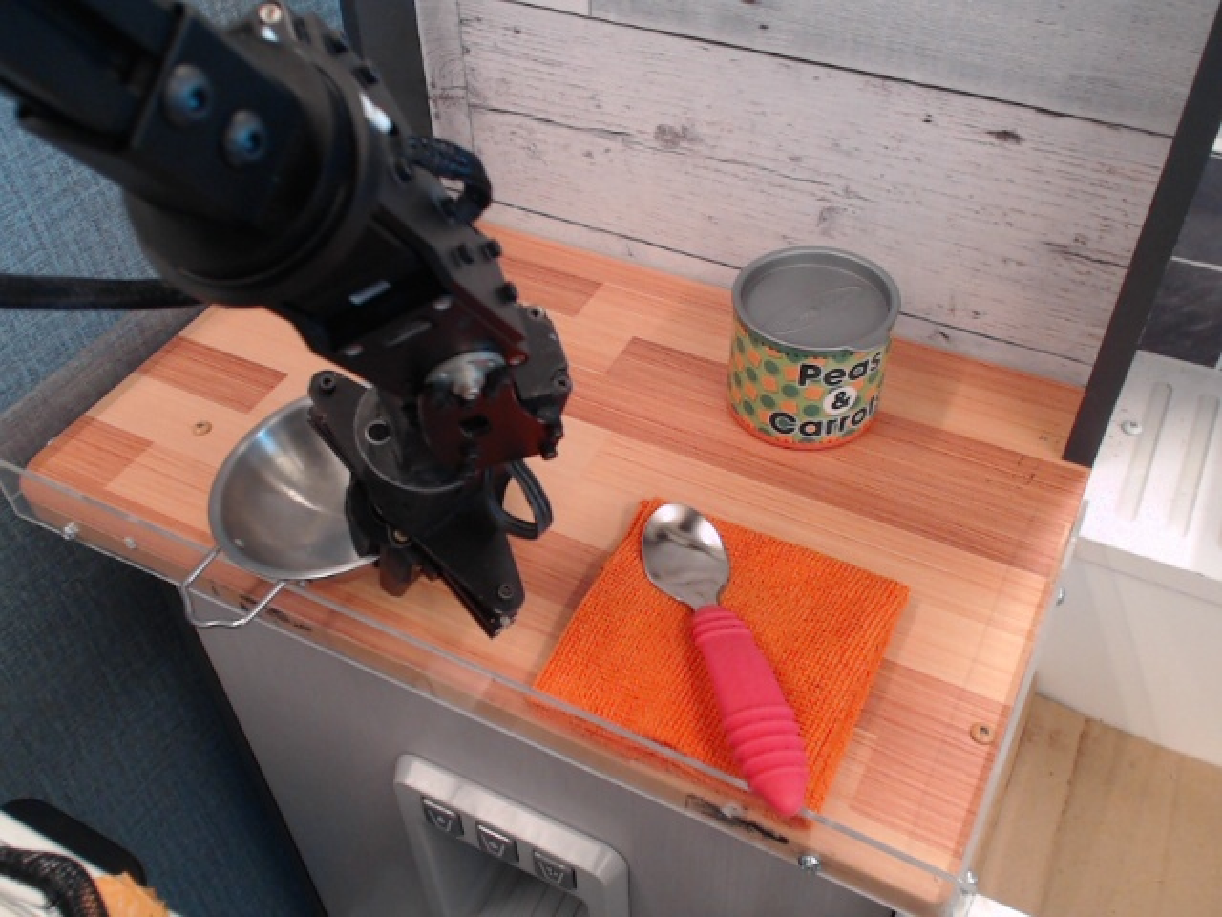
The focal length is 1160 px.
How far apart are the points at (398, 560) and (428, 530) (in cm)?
2.1
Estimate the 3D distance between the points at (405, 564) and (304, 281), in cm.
19.2
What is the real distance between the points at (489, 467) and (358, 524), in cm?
9.6
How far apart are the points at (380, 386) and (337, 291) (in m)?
0.04
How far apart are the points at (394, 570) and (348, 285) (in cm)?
18.0
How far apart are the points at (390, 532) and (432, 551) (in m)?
0.06
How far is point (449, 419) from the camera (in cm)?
28.1
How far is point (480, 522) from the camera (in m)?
0.38
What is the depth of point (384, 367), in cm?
25.4
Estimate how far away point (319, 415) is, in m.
0.40
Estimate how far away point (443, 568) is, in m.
0.37
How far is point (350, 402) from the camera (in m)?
0.38
